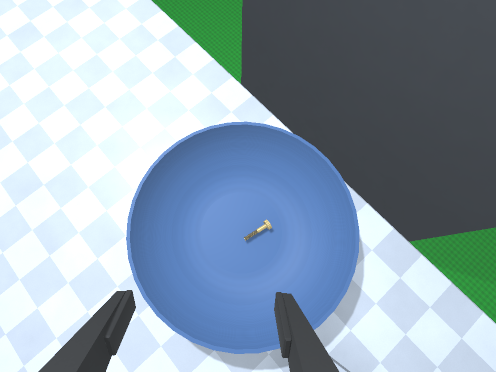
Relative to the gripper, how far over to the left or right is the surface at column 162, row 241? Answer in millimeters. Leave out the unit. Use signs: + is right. -55
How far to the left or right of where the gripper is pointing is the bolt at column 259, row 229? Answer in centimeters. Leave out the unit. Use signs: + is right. 3.4
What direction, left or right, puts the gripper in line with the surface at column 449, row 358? right
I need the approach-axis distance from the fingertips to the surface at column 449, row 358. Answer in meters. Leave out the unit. 0.076
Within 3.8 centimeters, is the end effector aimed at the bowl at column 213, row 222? No.
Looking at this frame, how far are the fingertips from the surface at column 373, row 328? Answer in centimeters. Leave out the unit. 20.8
